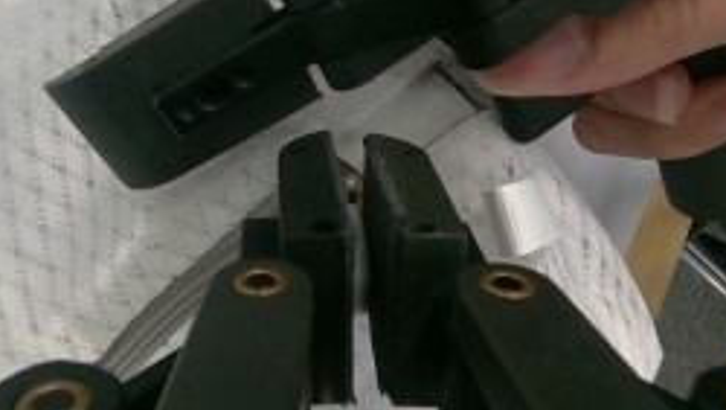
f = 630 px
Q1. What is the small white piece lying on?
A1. The white textured surface

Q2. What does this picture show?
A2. It shows a black gripper over a white patterned surface, with a person's hand holding a black device nearby.

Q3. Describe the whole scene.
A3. A black two-jaw gripper reaches in from the bottom over a white, textured surface. A hand at the upper right holds a black device, and a small white piece lies to the right of the jaws. Some wood and a grey floor show at the right edge.

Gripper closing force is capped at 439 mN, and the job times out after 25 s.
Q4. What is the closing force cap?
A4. The closing force is capped at 439 mN.

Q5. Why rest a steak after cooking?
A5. To help it keep its juices

Q6. Is the small white tag near column 524, row 210 nearer than 0.2m to the camera or not? Format: JSON
A6. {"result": true}

